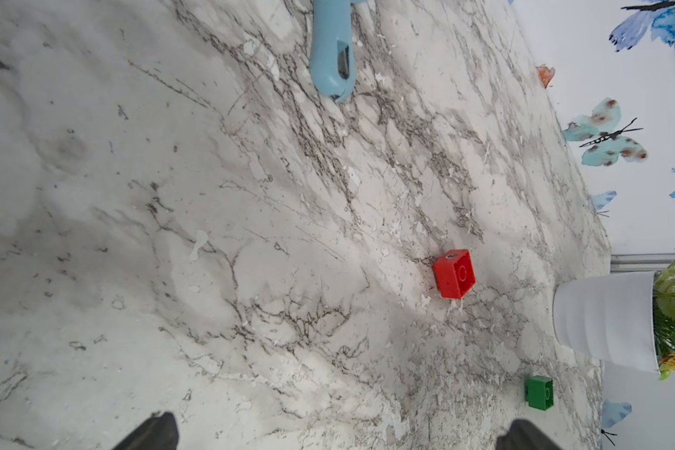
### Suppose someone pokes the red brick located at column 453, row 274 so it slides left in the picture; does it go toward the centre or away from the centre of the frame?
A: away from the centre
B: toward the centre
B

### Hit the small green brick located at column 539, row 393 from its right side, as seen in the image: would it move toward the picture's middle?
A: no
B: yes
B

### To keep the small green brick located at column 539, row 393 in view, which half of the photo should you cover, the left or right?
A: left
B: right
A

